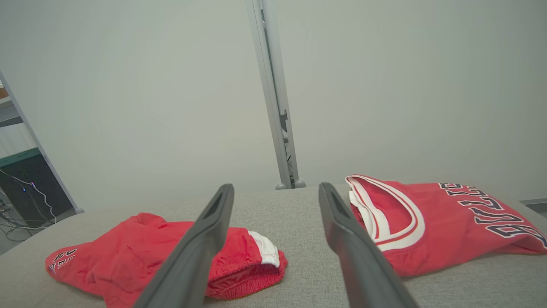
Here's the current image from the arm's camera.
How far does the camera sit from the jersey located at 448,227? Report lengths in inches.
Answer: 9.5 inches.
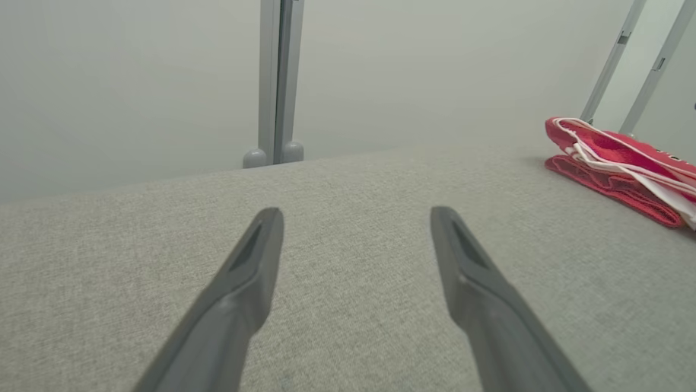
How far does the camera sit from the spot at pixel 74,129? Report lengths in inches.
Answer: 18.2 inches.
